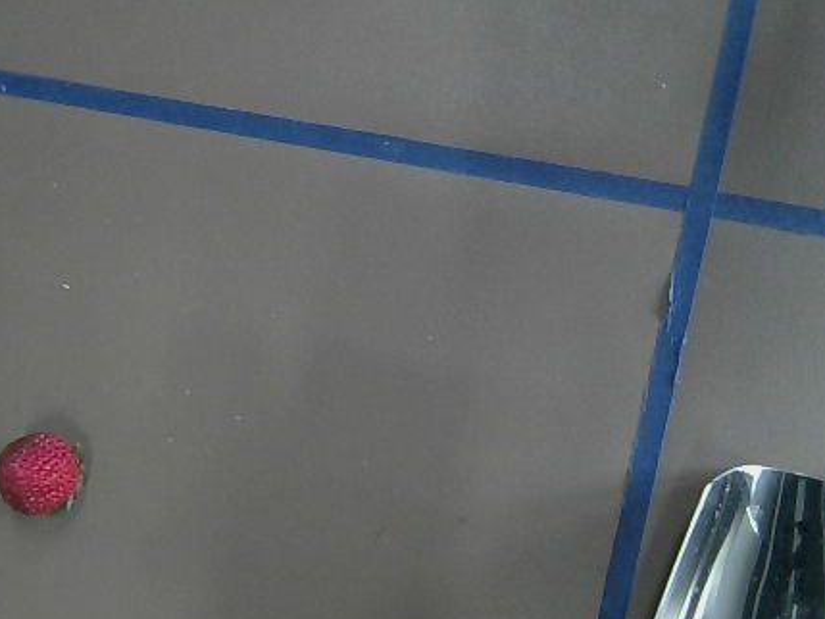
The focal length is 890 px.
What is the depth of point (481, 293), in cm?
34.6
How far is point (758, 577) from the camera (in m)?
0.315
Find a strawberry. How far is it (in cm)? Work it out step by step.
Location: (39, 470)
Opposite edges: (39, 433), (39, 514)
Size in the image = 514 - 433 = 81 px
Actual size: about 3.1 cm
Depth = focal length * actual size / size in the image = 890 * 3.1 / 81 = 34.1 cm
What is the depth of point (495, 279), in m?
0.346
